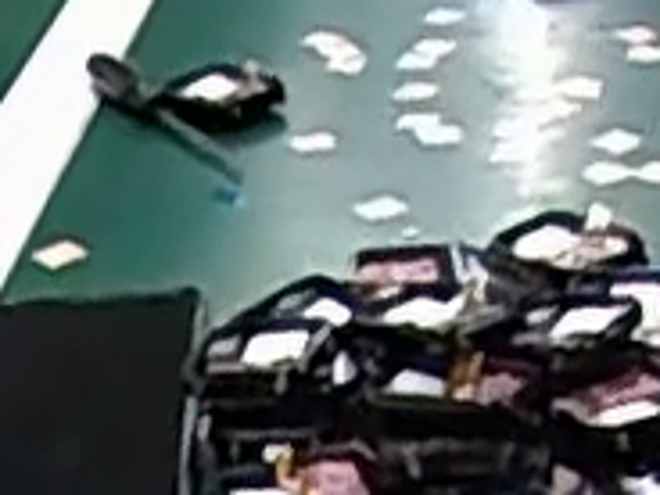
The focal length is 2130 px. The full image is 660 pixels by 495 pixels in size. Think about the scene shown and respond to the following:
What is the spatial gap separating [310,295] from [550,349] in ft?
0.319

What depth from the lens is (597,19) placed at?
0.951 metres

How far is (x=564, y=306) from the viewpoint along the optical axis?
0.615 meters

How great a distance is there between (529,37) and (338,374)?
381 mm

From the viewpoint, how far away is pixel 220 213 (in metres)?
0.771

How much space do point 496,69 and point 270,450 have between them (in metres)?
0.357

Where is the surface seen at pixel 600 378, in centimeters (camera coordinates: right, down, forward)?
(7.4, 3.6, 57.8)

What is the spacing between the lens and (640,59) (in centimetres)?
89.7

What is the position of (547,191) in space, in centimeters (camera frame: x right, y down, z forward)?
(7.6, -1.9, 74.2)

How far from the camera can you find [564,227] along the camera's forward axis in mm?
703

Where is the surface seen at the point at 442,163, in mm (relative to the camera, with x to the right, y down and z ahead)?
(42, -32, 795)

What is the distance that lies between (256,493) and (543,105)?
328 millimetres

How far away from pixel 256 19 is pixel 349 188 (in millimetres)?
328

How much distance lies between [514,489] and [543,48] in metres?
0.413

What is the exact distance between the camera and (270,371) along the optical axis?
58.9cm

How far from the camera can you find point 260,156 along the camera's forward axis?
0.805 metres

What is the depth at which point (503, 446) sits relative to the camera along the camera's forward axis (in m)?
0.546

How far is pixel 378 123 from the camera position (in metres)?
0.831
